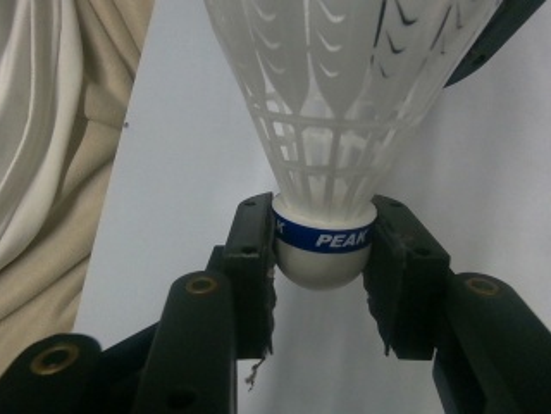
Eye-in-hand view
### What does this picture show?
A dark gripper has its two jaws on either side of the base of a white plastic shuttlecock, above a pale surface.

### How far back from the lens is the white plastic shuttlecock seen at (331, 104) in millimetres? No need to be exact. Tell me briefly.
Roughly 59mm from the viewpoint.

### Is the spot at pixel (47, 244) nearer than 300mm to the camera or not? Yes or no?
yes

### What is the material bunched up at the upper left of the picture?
Cream and tan fabric

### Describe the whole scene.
A white plastic shuttlecock with a blue band reading PEAK sits between the two dark jaws of a gripper, its rounded base toward the bottom of the picture. Behind it is a plain, pale grey-white surface. Folds of cream and tan fabric lie along the left side.

